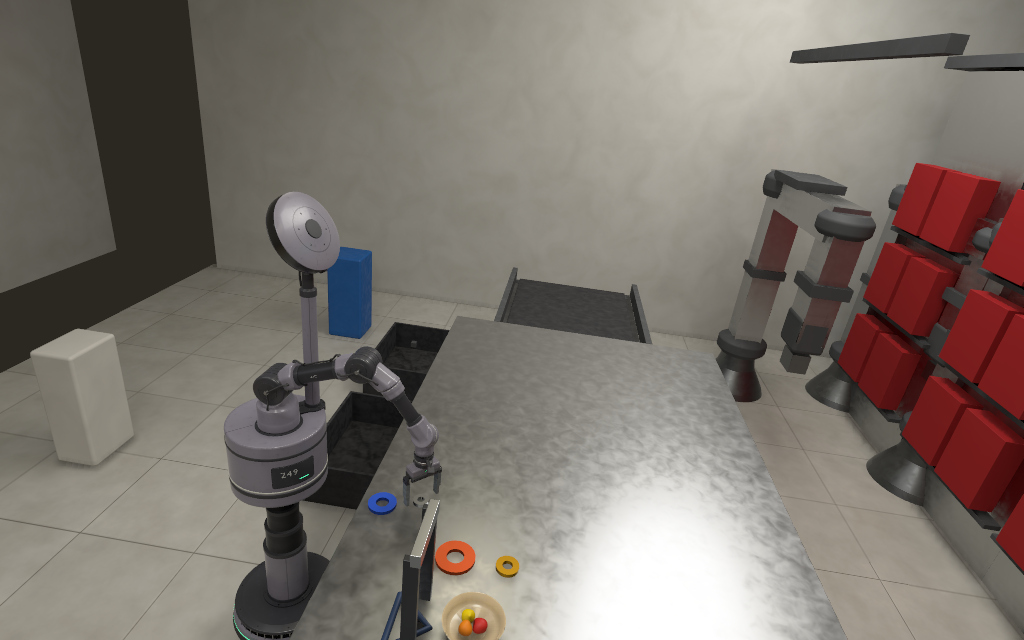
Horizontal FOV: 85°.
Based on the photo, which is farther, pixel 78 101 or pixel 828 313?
pixel 78 101

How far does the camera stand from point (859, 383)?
440.0 centimetres

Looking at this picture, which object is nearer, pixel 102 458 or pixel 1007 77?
pixel 102 458

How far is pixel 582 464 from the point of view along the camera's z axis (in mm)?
2330

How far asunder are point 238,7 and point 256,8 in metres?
0.17

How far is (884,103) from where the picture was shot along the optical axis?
4.84 meters

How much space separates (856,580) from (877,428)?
168.1 centimetres

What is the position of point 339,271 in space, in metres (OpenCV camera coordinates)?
(-1.467, -0.412, 4.787)

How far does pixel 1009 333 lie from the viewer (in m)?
3.05

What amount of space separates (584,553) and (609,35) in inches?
175.03

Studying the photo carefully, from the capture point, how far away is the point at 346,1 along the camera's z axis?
5.00m

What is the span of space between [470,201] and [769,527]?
421.9 centimetres

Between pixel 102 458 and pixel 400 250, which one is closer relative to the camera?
pixel 102 458

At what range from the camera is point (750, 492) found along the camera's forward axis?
2.28 meters

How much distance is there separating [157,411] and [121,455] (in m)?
0.47

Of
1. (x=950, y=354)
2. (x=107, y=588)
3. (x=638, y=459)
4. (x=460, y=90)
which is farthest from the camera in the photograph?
(x=460, y=90)

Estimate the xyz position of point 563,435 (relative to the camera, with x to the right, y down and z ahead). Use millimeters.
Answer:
(229, 513, 2502)

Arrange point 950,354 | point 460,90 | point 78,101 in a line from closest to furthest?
point 950,354 → point 460,90 → point 78,101

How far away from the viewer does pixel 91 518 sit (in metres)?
2.92

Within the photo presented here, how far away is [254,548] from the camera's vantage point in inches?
112.58

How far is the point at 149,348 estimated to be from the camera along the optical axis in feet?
14.79

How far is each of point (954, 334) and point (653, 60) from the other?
10.293 ft

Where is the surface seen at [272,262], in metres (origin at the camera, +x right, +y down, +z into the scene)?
(-2.594, -0.623, 6.097)
